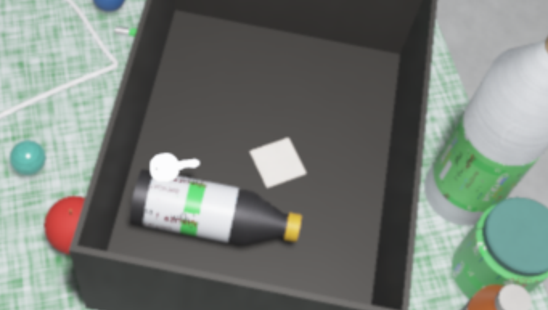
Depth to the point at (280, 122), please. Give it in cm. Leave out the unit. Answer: 102.1
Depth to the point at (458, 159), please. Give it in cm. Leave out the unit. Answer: 89.3
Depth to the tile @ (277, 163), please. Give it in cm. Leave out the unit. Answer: 99.3
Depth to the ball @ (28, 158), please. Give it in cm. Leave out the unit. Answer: 92.8
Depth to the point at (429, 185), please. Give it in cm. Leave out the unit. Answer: 98.2
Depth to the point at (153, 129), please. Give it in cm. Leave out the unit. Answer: 99.9
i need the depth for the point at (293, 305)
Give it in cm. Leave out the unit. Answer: 77.5
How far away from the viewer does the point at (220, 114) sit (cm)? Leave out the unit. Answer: 101.7
